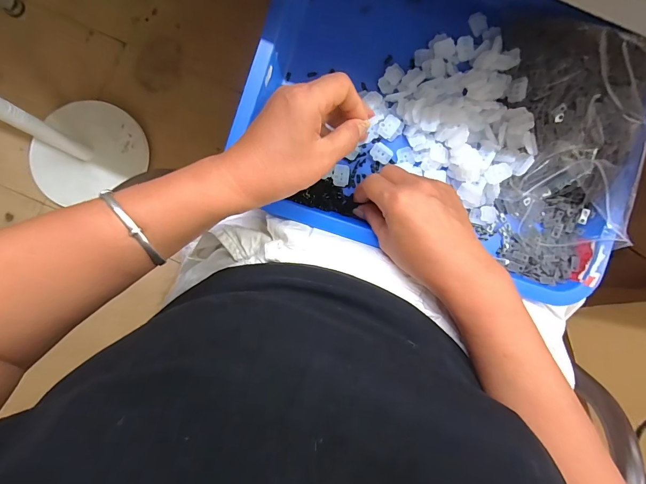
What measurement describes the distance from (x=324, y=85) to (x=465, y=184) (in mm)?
175

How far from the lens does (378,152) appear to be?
1.086 ft

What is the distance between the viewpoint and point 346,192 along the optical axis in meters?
0.339

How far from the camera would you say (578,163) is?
0.308m

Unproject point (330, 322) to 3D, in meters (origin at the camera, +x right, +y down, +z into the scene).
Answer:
(0.004, 0.047, 0.190)

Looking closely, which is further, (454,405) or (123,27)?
(123,27)

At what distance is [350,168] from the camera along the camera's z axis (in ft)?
1.104

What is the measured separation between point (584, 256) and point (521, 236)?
0.059 meters

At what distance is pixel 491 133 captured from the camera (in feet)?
1.032

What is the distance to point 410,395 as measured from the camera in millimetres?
167

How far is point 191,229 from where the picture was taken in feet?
0.784

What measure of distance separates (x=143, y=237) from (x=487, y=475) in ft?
0.775

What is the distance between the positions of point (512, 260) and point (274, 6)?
34.1 centimetres

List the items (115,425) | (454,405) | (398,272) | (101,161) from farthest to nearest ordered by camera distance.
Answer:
(101,161) > (398,272) > (454,405) > (115,425)

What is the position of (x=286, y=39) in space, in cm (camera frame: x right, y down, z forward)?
(-3.5, -19.8, 31.6)

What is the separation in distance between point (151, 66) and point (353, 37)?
0.803m

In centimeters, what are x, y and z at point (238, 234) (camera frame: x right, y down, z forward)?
(-8.2, -0.7, 31.3)

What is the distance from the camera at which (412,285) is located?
28.6cm

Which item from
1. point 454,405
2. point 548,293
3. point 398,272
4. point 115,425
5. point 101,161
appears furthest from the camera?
point 101,161

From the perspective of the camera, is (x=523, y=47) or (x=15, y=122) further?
(x=15, y=122)

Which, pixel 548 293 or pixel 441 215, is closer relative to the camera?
pixel 441 215

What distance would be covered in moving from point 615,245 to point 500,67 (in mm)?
207

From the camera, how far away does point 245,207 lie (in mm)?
234
